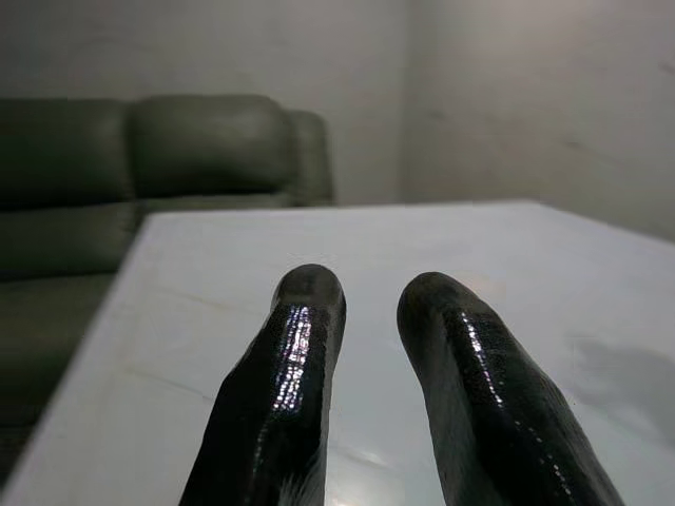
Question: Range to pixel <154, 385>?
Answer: 30.0 cm.

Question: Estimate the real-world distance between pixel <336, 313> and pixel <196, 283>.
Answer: 40.9 cm.

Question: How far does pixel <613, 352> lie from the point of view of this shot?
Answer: 35.6 cm.

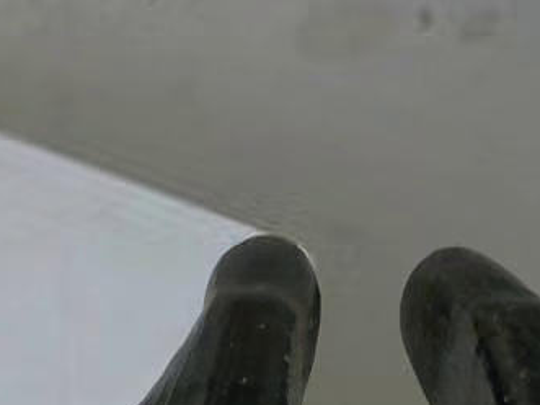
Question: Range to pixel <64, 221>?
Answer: 38.4 cm.

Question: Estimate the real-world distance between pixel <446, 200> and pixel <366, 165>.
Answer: 6.7 cm.

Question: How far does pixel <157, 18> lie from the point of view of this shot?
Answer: 56.4 cm.

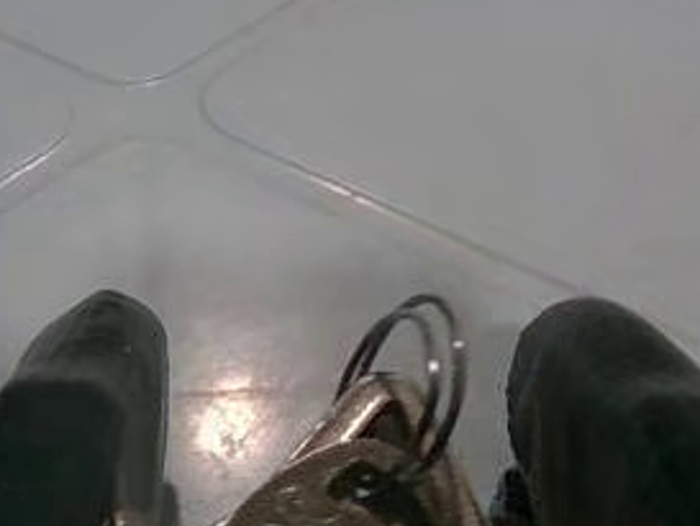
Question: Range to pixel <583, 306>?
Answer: 10.8 cm.

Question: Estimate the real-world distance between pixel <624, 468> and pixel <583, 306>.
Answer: 3.2 cm.

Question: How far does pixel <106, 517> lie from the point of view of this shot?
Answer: 7.0 cm.

